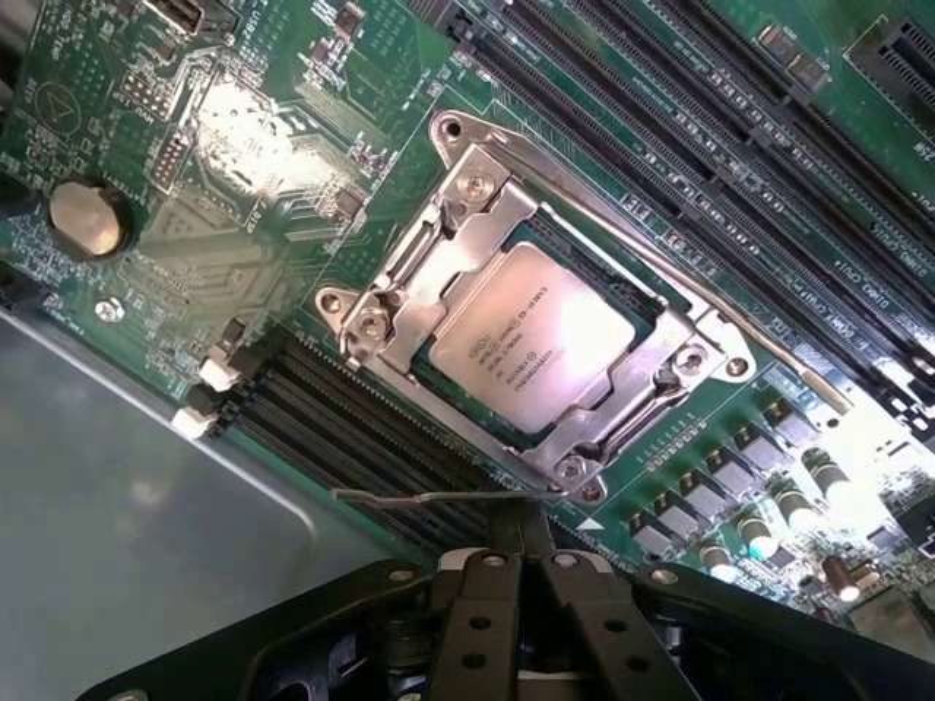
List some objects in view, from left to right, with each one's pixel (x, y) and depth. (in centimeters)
green motherboard: [197, 175], 14.9 cm
metal CPU socket bracket: [440, 263], 14.2 cm
black memory slot: [495, 57], 12.4 cm
silver CPU processor: [519, 333], 14.6 cm
gray square inductor: [531, 338], 14.6 cm
black memory slot: [621, 27], 11.8 cm
black memory slot: [653, 126], 12.6 cm
black memory slot: [696, 19], 11.7 cm
cylindrical capacitor: [715, 558], 17.1 cm
cylindrical capacitor: [756, 533], 16.3 cm
cylindrical capacitor: [796, 510], 15.6 cm
cylindrical capacitor: [833, 482], 15.1 cm
cylindrical capacitor: [840, 580], 16.5 cm

